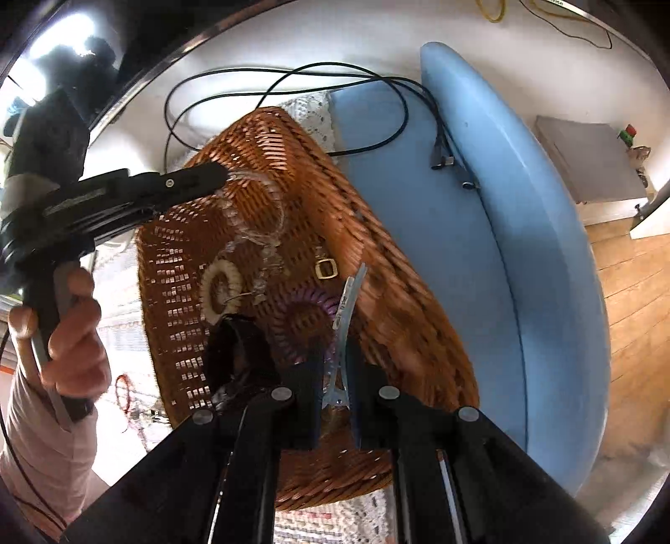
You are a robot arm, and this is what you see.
1. If I'm looking through this camera, how far away is the brown wicker basket at [389, 272]? Reply in plain English.
123 mm from the camera.
2. If I'm looking through this camera, how far away is the gold buckle at [326, 268]? Reply in plain English.
187 mm from the camera.
3. If I'm looking through this camera, how far away is the blue curved board at [551, 251]? Reply in plain English.
101 mm from the camera.
